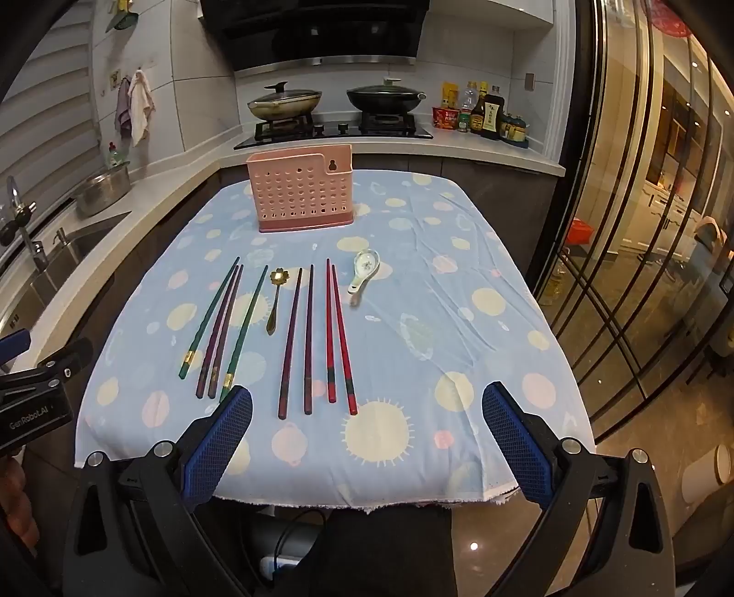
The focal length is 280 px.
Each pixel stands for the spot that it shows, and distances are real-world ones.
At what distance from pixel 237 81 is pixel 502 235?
1523mm

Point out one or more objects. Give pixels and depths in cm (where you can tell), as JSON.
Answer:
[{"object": "stove", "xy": [334, 131], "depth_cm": 95.4}, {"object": "spotted blue cloth", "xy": [413, 321], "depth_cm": 35.3}, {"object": "glass doors", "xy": [642, 229]}]

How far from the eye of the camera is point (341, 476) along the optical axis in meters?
0.225

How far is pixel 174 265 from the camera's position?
0.442m

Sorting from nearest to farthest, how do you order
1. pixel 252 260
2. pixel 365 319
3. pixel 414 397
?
pixel 414 397, pixel 365 319, pixel 252 260

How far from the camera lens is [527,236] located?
108.9 cm

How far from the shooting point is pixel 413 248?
1.542 ft

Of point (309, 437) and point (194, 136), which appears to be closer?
point (309, 437)

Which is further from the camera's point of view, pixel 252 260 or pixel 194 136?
pixel 194 136

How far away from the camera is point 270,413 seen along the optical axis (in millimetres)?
261

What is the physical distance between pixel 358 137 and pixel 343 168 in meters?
0.522

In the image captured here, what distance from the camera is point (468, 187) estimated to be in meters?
0.943

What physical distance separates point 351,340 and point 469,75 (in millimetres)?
1519

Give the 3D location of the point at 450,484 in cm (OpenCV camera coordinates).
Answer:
(7.7, 16.6, 22.4)

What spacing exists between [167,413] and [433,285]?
1.271ft

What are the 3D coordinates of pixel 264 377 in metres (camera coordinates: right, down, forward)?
(-0.115, 0.075, 0.292)

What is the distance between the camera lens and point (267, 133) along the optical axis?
0.977m

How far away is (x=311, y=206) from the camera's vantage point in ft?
1.604
